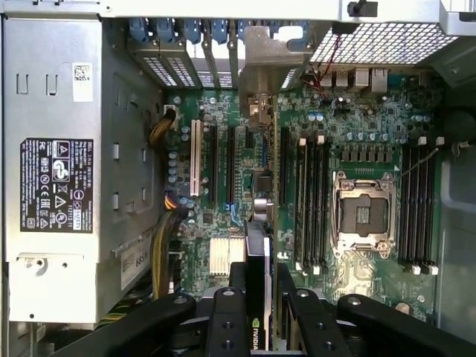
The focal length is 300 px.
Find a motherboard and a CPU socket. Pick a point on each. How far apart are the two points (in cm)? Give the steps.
Motherboard: at (358, 160), depth ≈ 34.0 cm
CPU socket: at (364, 210), depth ≈ 34.4 cm
Gap in the image plane ≈ 5.9 cm
Depth gap = 34.4 − 34.0 = 0.4 cm
Distance = √(gap in the image plane² + depth gap²) = √(5.9² + 0.4²) = 5.9 cm
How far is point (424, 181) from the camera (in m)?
0.341
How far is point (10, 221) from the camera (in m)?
0.200
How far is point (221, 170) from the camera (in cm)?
34.1
